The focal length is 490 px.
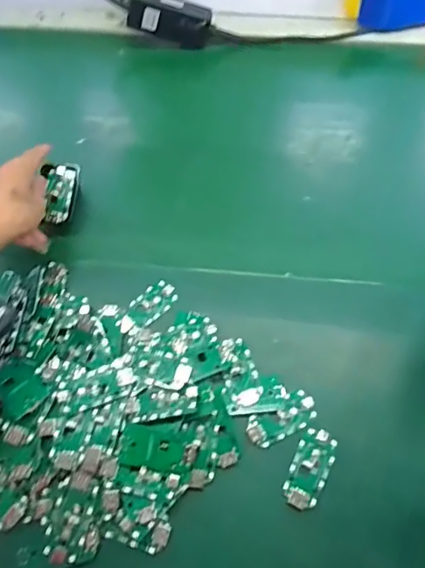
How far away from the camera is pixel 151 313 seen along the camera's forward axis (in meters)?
0.49

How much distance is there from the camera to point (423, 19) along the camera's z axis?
0.69 m

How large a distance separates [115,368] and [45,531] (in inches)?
5.33

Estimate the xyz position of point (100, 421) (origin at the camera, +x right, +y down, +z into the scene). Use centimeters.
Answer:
(-9.6, 11.5, 42.9)

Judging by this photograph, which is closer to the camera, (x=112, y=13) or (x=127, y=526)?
(x=127, y=526)

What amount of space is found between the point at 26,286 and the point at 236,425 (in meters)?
0.25

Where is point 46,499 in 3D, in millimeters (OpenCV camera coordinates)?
(-134, 173, 413)

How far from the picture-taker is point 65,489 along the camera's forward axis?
413 mm

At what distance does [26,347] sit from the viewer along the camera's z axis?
0.46 m

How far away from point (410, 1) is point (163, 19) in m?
0.35

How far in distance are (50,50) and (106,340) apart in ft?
1.54

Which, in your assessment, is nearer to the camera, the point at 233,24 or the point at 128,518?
the point at 128,518

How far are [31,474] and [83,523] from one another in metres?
0.06

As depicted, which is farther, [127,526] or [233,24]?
[233,24]

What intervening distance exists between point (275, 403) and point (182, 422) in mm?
85

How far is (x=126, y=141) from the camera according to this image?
2.427 feet

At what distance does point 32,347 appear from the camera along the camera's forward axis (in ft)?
1.50

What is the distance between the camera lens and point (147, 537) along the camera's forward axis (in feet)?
1.33

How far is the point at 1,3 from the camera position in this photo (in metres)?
0.80

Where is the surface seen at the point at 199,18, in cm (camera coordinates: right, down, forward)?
(-1.8, -37.1, 65.8)

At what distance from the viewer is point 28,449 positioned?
16.58 inches
